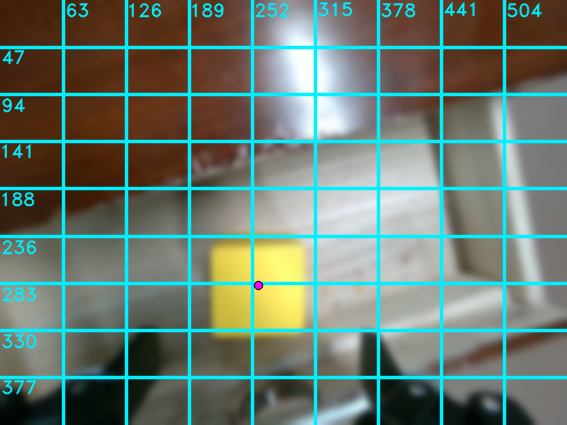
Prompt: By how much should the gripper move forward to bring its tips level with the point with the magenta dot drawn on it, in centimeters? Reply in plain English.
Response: Roughly 2.0cm ahead of the tips.

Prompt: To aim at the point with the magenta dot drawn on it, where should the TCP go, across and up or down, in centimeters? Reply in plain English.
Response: Just 0.4cm left and 2.0cm up.

